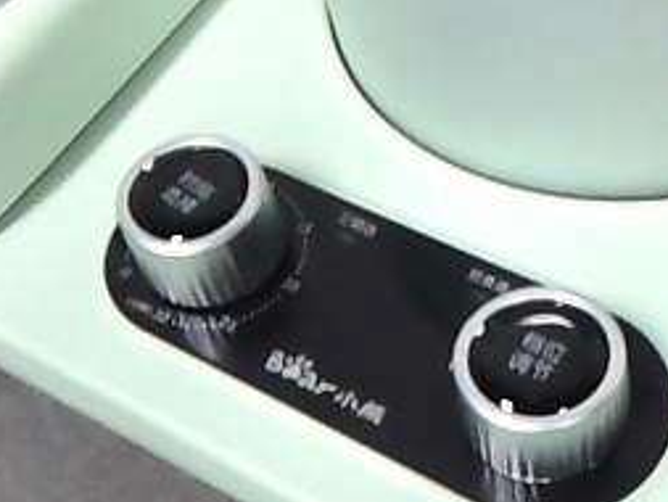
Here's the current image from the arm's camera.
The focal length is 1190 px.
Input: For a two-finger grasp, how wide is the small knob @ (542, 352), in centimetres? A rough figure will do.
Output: 3 centimetres
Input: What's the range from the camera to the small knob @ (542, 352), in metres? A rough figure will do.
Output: 0.22 metres
